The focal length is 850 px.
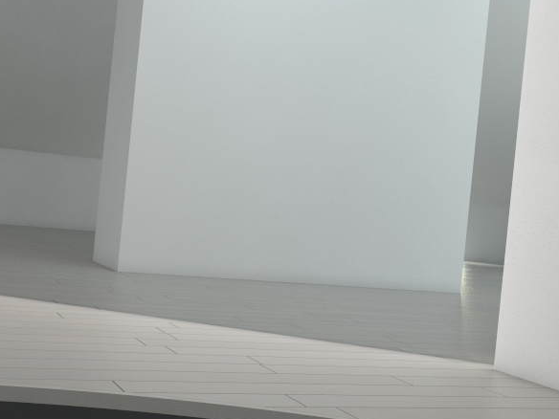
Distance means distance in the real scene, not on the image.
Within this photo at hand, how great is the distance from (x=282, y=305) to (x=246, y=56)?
199cm

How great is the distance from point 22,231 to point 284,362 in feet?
22.0

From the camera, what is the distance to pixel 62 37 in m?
8.62

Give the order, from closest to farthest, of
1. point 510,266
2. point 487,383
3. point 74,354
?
point 74,354 < point 487,383 < point 510,266

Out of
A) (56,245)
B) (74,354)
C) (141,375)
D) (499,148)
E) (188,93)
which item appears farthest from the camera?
(499,148)

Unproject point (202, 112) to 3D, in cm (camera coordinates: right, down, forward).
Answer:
(-51, -64, 557)

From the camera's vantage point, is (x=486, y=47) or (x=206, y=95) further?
(x=486, y=47)

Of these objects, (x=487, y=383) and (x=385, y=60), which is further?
(x=385, y=60)

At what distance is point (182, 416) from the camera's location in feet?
6.88

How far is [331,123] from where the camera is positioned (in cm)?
599

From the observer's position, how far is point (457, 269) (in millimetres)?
6493

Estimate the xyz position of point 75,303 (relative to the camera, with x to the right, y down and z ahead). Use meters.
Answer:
(-0.89, 0.41, 3.64)

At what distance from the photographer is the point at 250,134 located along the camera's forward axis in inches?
225

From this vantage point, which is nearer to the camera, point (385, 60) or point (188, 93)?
point (188, 93)

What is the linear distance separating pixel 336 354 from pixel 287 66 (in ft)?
10.3

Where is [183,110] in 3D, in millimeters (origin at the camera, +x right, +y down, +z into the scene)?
(-629, -648, 5513)

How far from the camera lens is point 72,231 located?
9.76 meters

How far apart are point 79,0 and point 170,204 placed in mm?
3655

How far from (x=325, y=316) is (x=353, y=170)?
82.2 inches

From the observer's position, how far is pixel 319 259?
5987mm

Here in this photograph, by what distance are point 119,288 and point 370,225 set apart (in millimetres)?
2312

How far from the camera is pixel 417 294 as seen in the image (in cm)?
604

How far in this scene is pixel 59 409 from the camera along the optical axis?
6.76 feet
